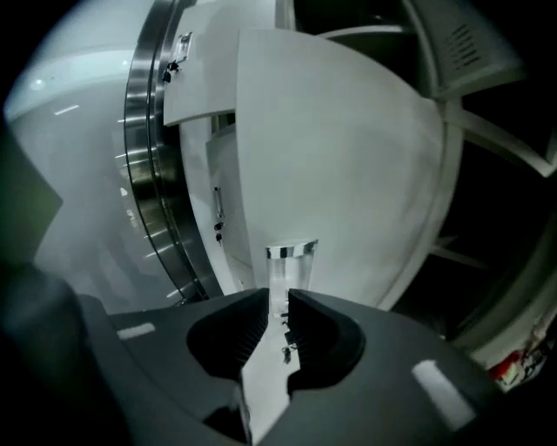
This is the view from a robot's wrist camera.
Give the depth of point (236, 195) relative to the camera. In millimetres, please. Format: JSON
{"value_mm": 375}
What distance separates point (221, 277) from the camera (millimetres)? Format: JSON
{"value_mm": 564}
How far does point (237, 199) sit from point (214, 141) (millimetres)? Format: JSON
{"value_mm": 197}
